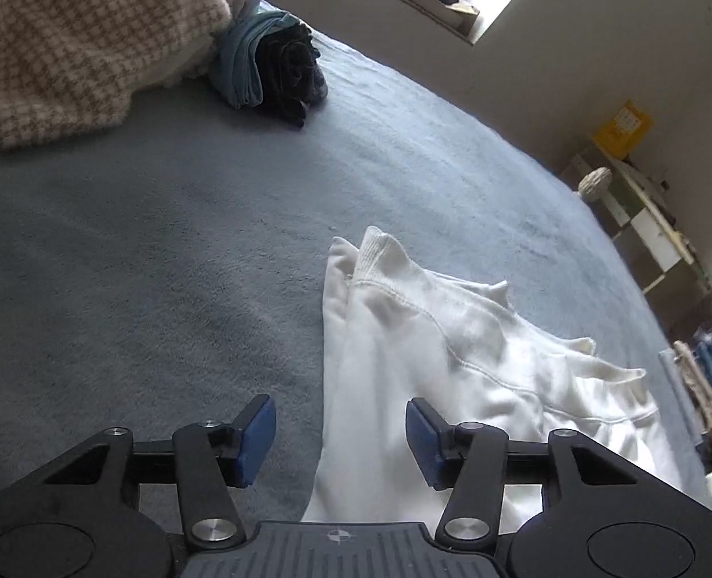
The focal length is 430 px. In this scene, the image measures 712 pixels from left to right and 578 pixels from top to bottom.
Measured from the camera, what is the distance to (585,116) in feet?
5.459

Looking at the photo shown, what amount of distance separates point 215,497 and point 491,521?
4.8 cm

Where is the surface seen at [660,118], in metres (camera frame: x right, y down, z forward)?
(1.555, -0.881, 1.643)

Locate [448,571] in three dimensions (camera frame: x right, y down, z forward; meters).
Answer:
(0.013, 0.039, 0.050)

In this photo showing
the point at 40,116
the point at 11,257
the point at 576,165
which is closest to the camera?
the point at 11,257

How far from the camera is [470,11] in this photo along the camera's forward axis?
1.432m

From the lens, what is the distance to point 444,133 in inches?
28.12

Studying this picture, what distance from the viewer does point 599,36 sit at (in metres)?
1.369

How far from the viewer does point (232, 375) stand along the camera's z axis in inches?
8.31

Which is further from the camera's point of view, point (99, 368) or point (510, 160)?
point (510, 160)

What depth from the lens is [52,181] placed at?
213 mm

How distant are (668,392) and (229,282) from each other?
0.777 meters

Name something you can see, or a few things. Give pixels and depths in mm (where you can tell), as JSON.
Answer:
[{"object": "grey-blue bed cover", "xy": [111, 273], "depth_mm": 205}, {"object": "beige checked blanket", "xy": [65, 28], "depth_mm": 232}, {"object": "white sweatshirt", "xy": [454, 353]}, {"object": "shelf", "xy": [642, 216], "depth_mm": 1441}]

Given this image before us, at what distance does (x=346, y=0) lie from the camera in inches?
49.64

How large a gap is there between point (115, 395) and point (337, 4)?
1.522m

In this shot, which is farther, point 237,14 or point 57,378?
point 237,14

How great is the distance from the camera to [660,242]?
1355mm

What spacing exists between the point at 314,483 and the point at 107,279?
15.1cm
